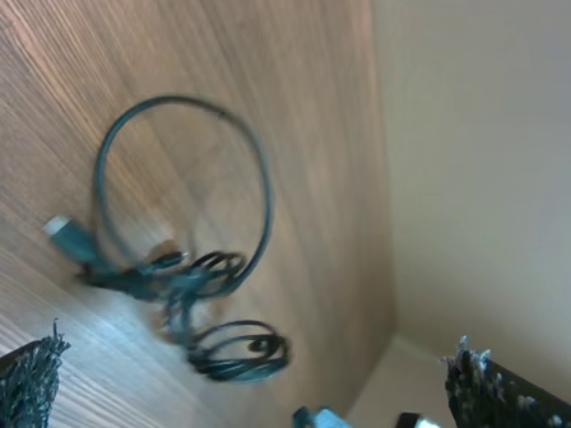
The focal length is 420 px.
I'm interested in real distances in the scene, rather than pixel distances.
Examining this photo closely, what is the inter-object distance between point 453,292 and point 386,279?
135 millimetres

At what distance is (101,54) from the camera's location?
0.267 meters

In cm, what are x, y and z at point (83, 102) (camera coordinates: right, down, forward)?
(-13.5, -7.4, 26.8)

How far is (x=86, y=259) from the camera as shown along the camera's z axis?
0.307m

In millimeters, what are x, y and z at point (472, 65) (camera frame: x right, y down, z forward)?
(217, -174, 498)

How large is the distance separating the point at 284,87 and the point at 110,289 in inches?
10.16

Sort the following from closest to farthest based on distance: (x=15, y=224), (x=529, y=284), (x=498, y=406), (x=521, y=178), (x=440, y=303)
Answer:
(x=498, y=406) → (x=15, y=224) → (x=521, y=178) → (x=529, y=284) → (x=440, y=303)

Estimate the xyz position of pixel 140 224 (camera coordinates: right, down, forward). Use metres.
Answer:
(-0.122, 0.009, 0.339)

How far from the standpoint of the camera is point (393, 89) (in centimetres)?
58.6

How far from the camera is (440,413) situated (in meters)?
1.032

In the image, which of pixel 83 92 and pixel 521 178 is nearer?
pixel 83 92

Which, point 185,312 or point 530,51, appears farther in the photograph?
point 530,51

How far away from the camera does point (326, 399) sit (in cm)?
88.2

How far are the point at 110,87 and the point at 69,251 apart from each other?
0.402ft

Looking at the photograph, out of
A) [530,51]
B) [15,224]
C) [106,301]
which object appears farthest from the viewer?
[530,51]

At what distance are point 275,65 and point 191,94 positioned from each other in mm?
107

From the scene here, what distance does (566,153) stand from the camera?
51.3 centimetres

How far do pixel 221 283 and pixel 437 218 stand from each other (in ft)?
1.431

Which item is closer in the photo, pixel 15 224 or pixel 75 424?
pixel 15 224

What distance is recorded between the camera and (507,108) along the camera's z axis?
1.681 feet

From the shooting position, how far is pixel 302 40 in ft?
1.395

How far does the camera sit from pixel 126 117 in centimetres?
29.6

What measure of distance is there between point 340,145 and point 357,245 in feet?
0.736
